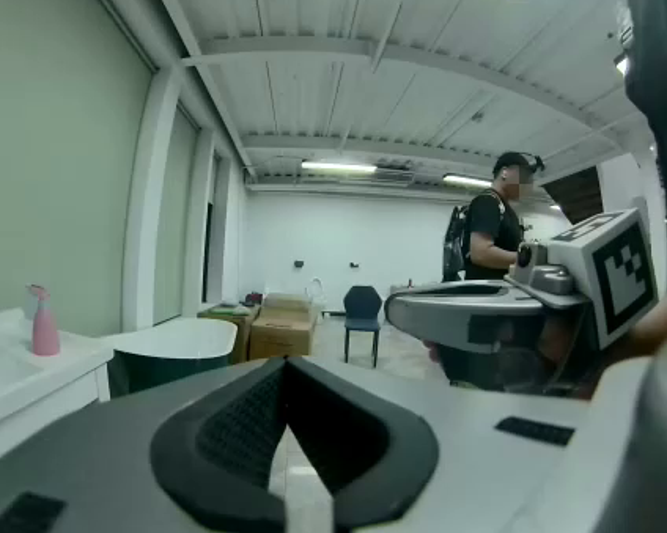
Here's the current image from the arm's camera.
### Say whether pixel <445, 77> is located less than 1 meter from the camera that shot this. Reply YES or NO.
NO.

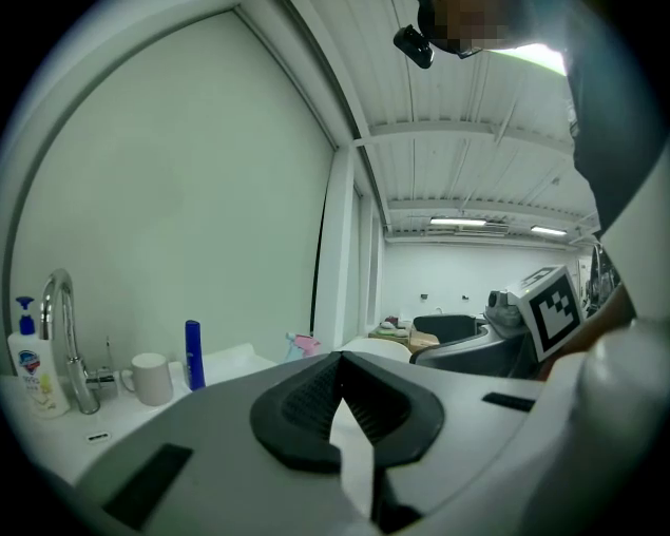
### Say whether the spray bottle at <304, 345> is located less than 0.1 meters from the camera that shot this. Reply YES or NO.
NO.

